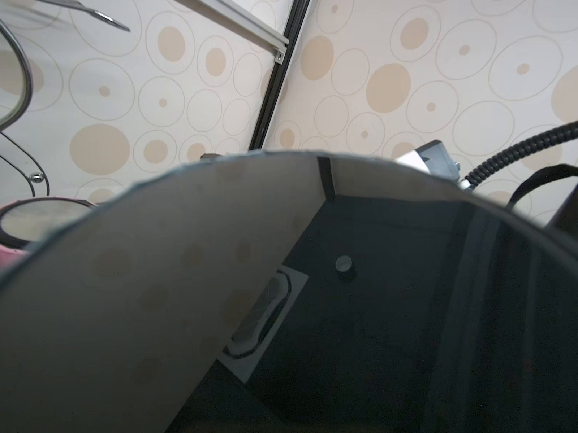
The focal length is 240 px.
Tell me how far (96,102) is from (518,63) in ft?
2.620

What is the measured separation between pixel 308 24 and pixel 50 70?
0.588 meters

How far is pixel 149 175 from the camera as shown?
611 mm

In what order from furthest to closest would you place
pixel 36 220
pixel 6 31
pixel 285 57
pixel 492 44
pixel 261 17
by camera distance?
pixel 285 57
pixel 261 17
pixel 492 44
pixel 6 31
pixel 36 220

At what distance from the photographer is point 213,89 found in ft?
2.027

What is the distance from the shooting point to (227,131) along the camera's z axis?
0.723 metres

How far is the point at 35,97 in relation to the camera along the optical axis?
1.294ft

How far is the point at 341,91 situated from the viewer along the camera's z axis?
653mm

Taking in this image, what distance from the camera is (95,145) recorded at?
1.614 feet

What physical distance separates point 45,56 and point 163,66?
0.182 m

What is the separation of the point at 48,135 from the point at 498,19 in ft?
2.796

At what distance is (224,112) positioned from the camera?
67.8cm

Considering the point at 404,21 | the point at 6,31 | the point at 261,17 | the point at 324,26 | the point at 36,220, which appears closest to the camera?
the point at 36,220

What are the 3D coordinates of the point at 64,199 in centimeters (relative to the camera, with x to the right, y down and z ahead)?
(-17.1, -1.2, 18.7)

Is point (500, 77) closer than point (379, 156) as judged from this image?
Yes

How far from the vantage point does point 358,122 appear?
64.2cm

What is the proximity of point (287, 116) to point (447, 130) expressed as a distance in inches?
17.43

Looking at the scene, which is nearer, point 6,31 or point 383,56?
point 6,31

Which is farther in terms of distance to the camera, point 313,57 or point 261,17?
point 313,57

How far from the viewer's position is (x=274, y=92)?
2.443ft

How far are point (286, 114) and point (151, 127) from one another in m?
0.384

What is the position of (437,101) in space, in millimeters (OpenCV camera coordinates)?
(333, -240, 535)

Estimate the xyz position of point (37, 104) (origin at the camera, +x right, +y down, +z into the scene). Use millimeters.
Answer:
(-410, -172, 400)
